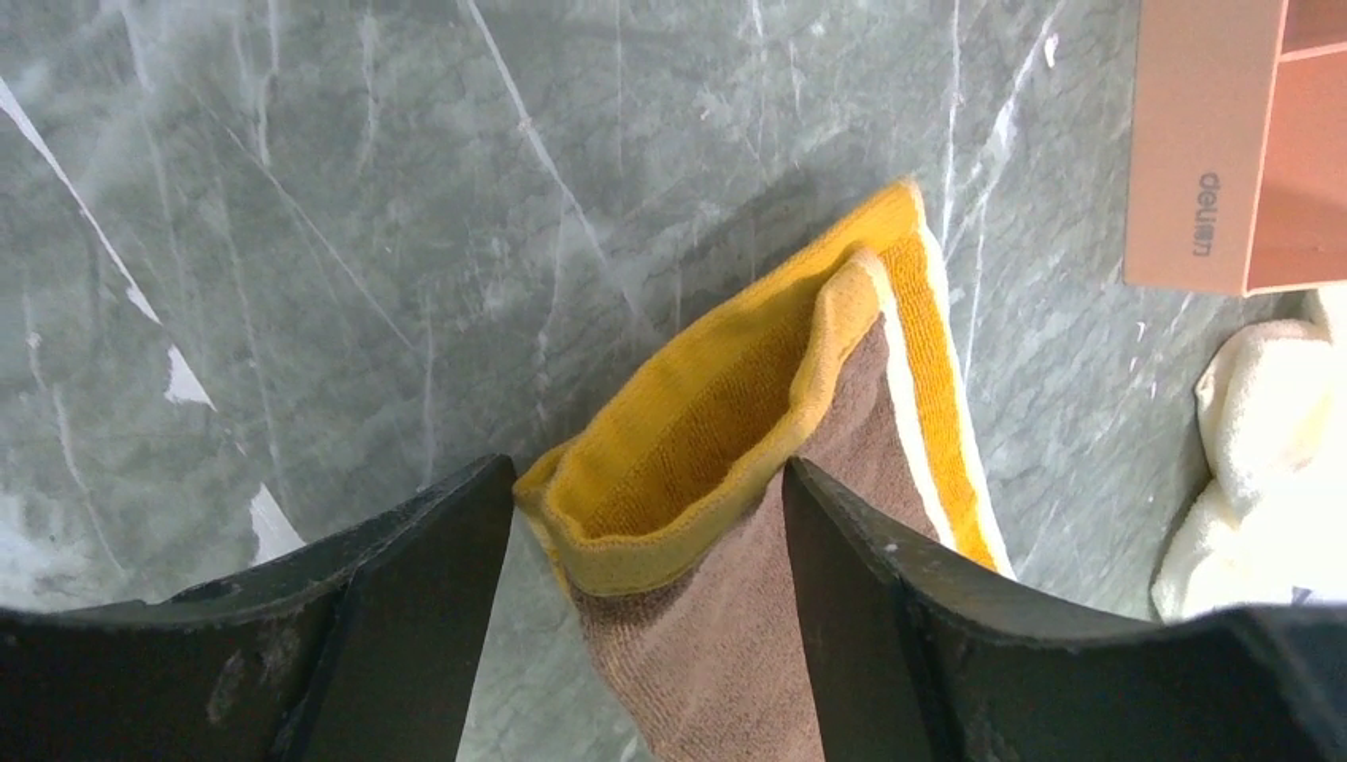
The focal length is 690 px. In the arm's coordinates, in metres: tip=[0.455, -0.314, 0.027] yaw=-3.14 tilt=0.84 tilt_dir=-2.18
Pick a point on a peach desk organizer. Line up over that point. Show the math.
Peach desk organizer: pixel (1236, 197)
Spot straight below the gripper: (629, 457)
Gap right in the picture ≈ 0.233 m
Gap up in the picture ≈ 0.064 m
Picture right, in the arm's axes = (cos(yaw), sin(yaw)) = (cos(-3.14), sin(-3.14)) = (-1.000, -0.002)
Picture up, in the arm's axes = (-sin(yaw), cos(yaw)) = (0.002, -1.000)
Move = gap right × picture right + gap up × picture up = 0.233 × (-1.000, -0.002) + 0.064 × (0.002, -1.000) = (-0.233, -0.064) m
Target = tip + move = (0.455, -0.314) + (-0.233, -0.064) = (0.222, -0.378) m
Distance to move = √((-0.233)² + (-0.064)²) = 0.242 m
Already lined up (within 0.02 m)? 0.242 ≥ 0.02, so no
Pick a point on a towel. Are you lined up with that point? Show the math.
Towel: pixel (810, 372)
Spot straight below the gripper: (629, 457)
Gap right in the picture ≈ 0.033 m
Gap up in the picture ≈ 0.020 m
Picture right, in the arm's axes = (cos(yaw), sin(yaw)) = (cos(-3.14), sin(-3.14)) = (-1.000, -0.002)
Picture up, in the arm's axes = (-sin(yaw), cos(yaw)) = (0.002, -1.000)
Move = gap right × picture right + gap up × picture up = 0.033 × (-1.000, -0.002) + 0.020 × (0.002, -1.000) = (-0.033, -0.020) m
Target = tip + move = (0.455, -0.314) + (-0.033, -0.020) = (0.422, -0.334) m
Distance to move = √((-0.033)² + (-0.020)²) = 0.039 m
Lined up (within 0.02 m)? 0.039 ≥ 0.02, so no
